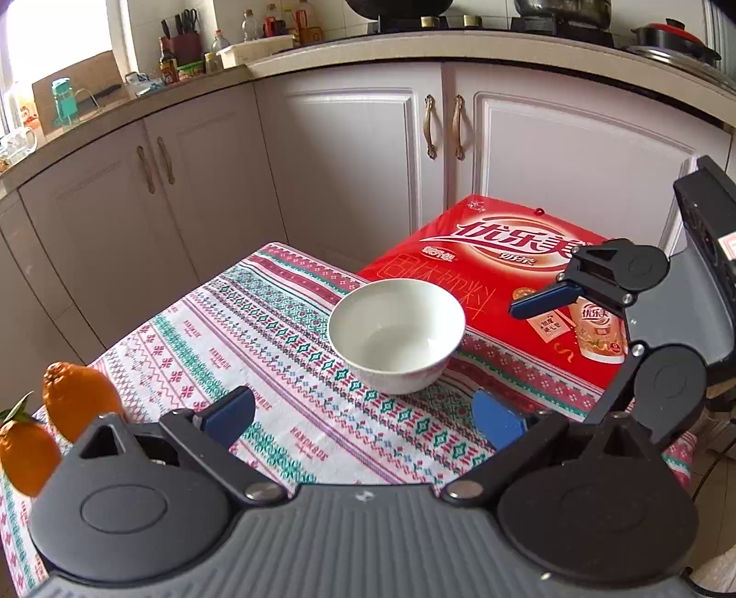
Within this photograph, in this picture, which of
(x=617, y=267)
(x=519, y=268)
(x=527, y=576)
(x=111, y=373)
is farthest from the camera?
(x=519, y=268)

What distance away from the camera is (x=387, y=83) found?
2.055ft

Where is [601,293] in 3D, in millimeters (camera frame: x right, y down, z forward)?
(147, -10, 175)

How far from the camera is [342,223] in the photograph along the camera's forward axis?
1.01 m

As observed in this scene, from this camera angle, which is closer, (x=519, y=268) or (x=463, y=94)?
(x=519, y=268)

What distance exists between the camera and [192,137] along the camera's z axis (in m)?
0.79

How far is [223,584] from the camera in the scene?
3.2cm

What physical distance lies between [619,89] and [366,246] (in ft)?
2.58

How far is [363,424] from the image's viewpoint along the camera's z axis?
26.1 centimetres

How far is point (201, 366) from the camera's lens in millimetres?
321

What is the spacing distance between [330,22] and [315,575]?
1.55 m

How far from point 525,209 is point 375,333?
396mm

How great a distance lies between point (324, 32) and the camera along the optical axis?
1.06m

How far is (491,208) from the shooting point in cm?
53.8

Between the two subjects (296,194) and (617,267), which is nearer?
(617,267)

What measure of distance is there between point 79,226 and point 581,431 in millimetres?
977

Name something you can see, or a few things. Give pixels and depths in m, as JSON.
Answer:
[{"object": "red carton", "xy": [506, 257], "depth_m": 0.428}, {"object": "tabletop", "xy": [285, 368], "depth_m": 0.313}]

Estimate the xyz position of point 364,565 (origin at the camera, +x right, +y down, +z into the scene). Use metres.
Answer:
(0.000, 0.036, 0.038)
